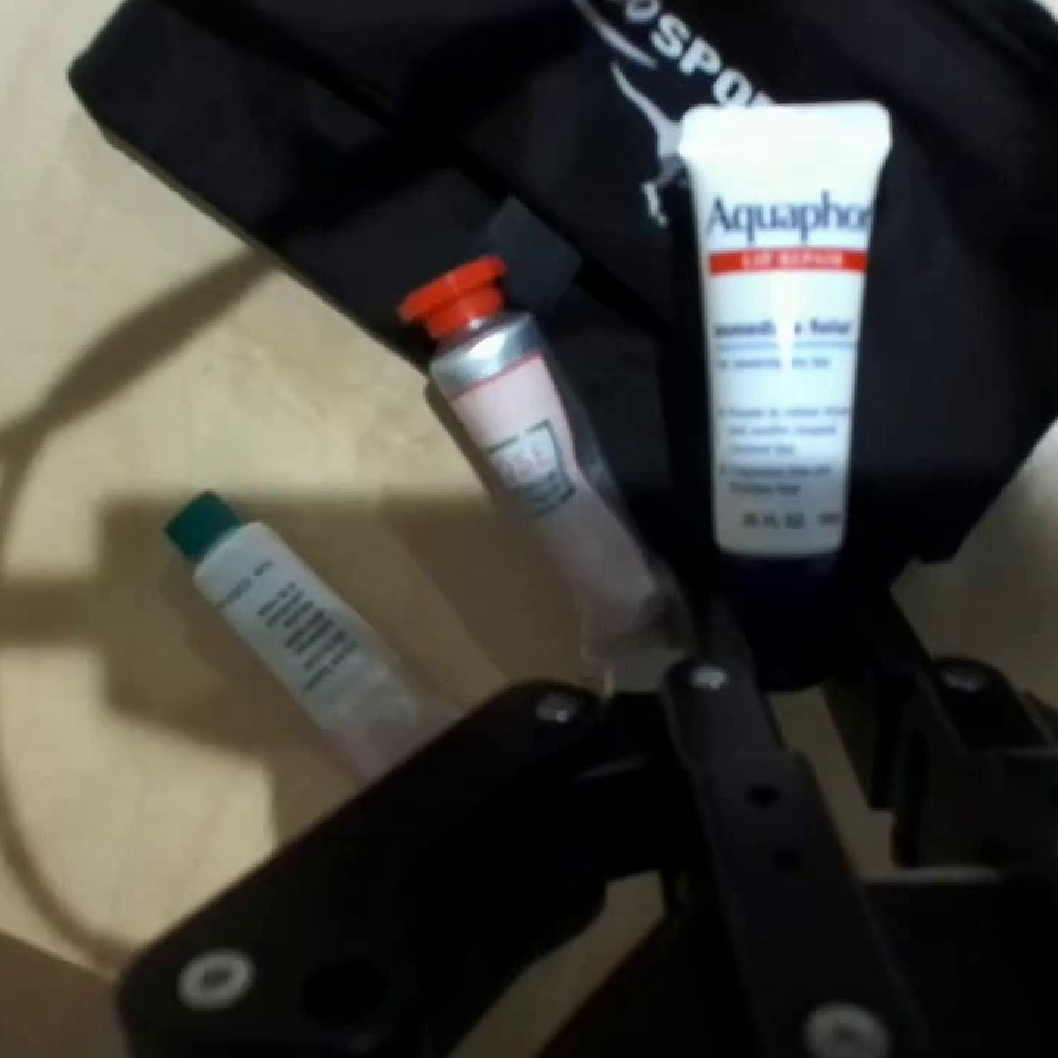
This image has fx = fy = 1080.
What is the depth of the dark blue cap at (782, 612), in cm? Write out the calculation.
True span ≈ 2.1 cm
Opposite edges: (782, 559), (784, 690)
Span in pixels = sqrt((784 - 782)^2 + (690 - 559)^2) = 131 px
Distance = focal length * true span / span in pixels = 1080 * 2.1 / 131 = 17.3 cm
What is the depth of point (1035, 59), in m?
0.16
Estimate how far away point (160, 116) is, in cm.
17.8
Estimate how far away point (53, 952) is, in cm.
21.5
